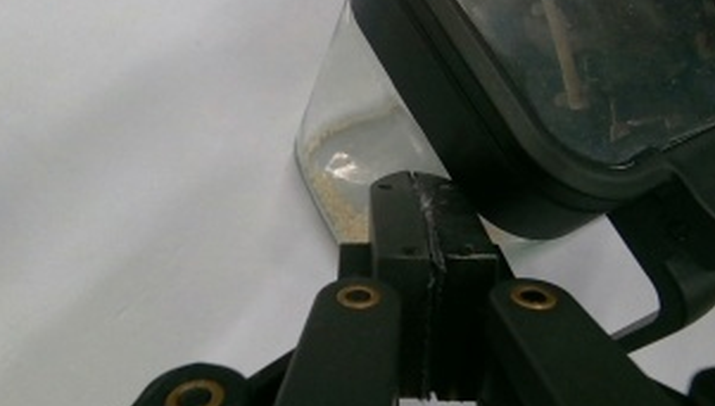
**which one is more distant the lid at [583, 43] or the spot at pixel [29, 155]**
spot at pixel [29, 155]

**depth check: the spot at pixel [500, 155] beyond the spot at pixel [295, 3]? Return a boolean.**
false

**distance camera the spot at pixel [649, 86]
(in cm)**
9.7

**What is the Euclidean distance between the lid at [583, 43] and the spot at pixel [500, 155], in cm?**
2.3

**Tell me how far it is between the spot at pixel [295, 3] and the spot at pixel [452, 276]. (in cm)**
15.2

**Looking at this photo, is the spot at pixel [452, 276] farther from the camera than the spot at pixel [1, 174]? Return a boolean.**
false

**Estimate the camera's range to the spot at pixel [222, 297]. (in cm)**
14.3

